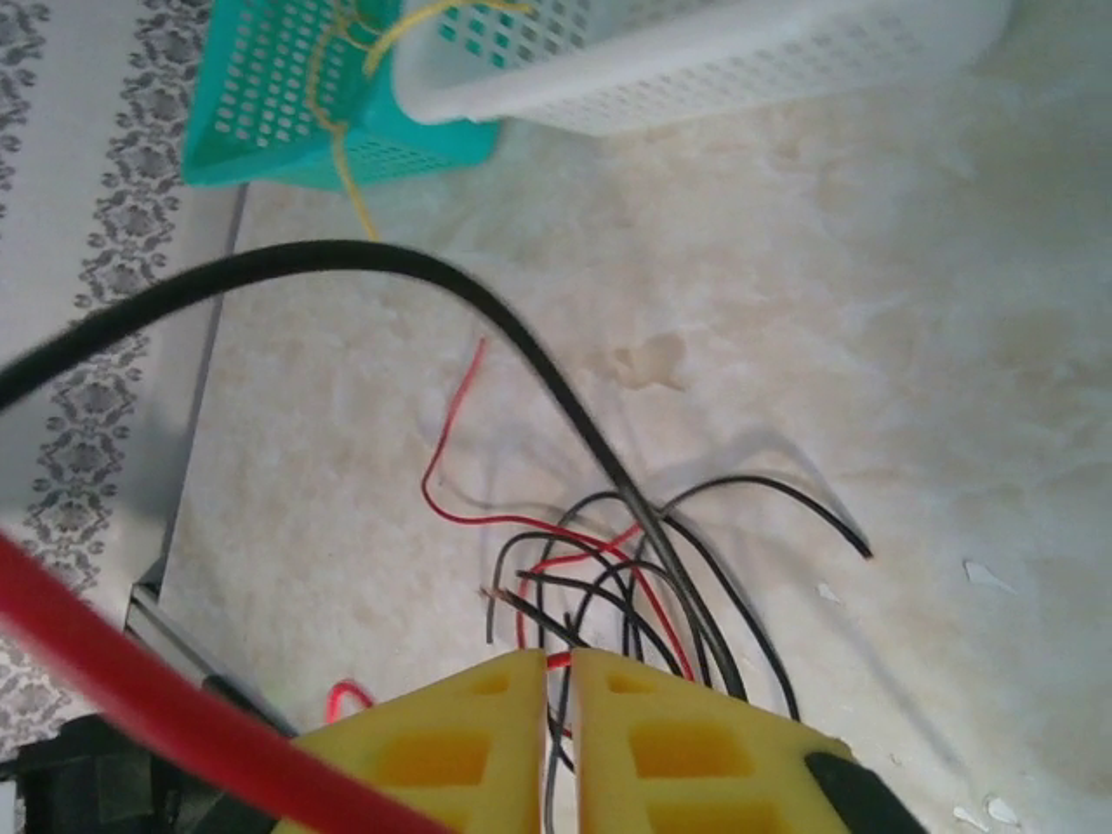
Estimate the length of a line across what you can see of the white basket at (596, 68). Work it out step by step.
Actual span ≈ 23.2 cm
Edges: (395, 67), (958, 67)
Span in the image = 958 − 395 = 563 px
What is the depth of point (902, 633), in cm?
23.7
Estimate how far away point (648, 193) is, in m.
0.34
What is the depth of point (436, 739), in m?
0.07
